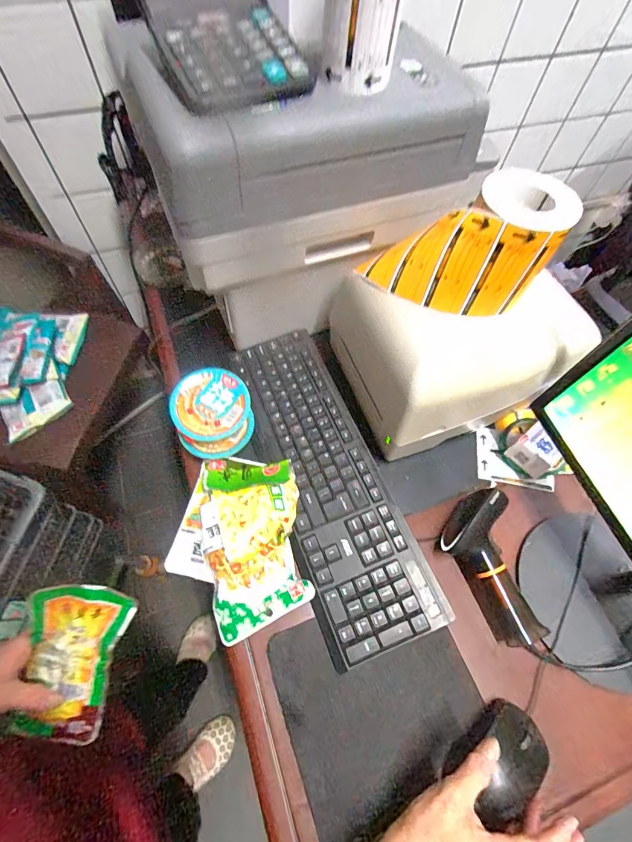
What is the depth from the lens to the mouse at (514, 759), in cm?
35.6
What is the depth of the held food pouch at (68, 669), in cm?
39.2
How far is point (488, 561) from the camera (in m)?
0.40
